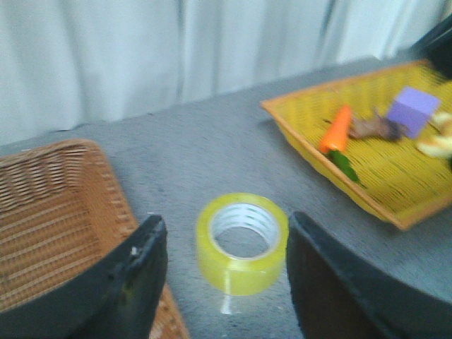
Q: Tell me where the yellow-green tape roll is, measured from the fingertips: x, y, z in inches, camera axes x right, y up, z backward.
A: 0.5, -3.7, -9.9
